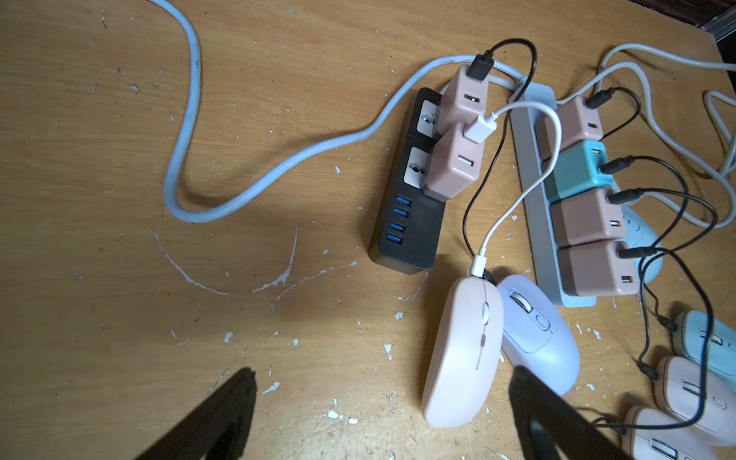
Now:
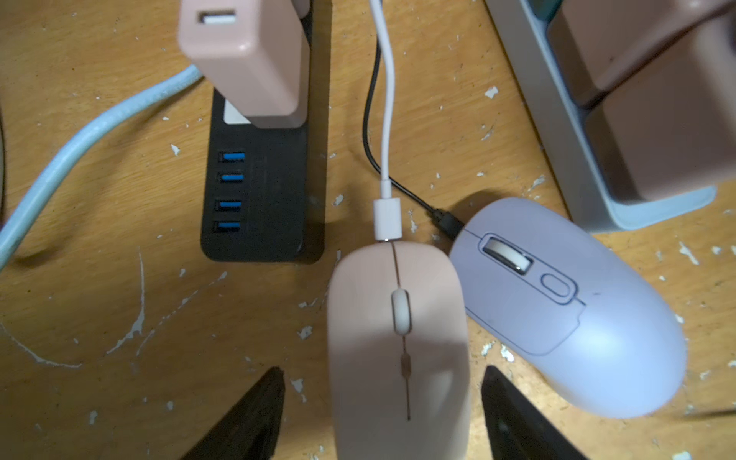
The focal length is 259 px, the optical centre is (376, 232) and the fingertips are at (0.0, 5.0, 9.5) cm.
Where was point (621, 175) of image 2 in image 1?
[570, 281]
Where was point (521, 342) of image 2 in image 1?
[521, 344]
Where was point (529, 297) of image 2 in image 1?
[529, 324]
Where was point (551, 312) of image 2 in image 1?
[538, 333]
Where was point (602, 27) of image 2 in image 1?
[576, 221]
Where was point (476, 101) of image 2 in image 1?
[507, 219]
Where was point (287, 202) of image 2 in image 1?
[430, 238]
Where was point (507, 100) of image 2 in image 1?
[520, 225]
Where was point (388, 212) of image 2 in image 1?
[481, 263]
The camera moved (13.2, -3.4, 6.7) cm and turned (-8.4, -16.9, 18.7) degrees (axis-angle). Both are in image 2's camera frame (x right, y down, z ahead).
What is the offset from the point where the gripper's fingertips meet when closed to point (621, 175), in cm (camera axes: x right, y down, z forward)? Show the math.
Match in image 1: (570, 281)
Lens distortion: small
With the camera's turn undone = (570, 281) rotated by (8.4, 16.9, -18.7) degrees = (730, 150)
Disparity in x = 730 - 621 = 109 px
Pixels from centre = 730 - 376 = 354 px
Depth = (focal length · move right - pixels from centre · move ahead) / disparity = (259 · 13.2 - 354 · 6.7) / 109 = (3418.8 - 2371.8) / 109 = 1047 / 109 = 9.6 cm
Right of the camera = (x - centre x) · depth / focal length = (621 - 376) · 9.6 / 259 = 9.1 cm
Down from the camera = (y - centre y) · depth / focal length = (175 - 232) · 9.6 / 259 = -2.1 cm
From the fingertips = (right, down, depth) - fingertips = (9.1, -2.1, 9.6) - (0.0, 5.0, 9.5) = (9.1, -7.1, 0.1) cm
Would closing now pinch that exact spot? no
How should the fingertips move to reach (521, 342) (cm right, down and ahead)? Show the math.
Match in image 1: (521, 344)
Lens distortion: small
With the camera's turn undone = (521, 344) rotated by (8.4, 16.9, -18.7) degrees = (666, 249)
Disparity in x = 666 - 521 = 145 px
Pixels from centre = 666 - 376 = 290 px
Depth = (focal length · move right - pixels from centre · move ahead) / disparity = (259 · 13.2 - 290 · 6.7) / 145 = (3418.8 - 1943) / 145 = 1475.8 / 145 = 10.2 cm
Right of the camera ≈ 5.7 cm
Down from the camera ≈ 4.0 cm
From the fingertips = (right, down, depth) - fingertips = (5.7, 4.0, 10.2) - (0.0, 5.0, 9.5) = (5.7, -1.0, 0.7) cm
Would closing now pinch that exact spot? no
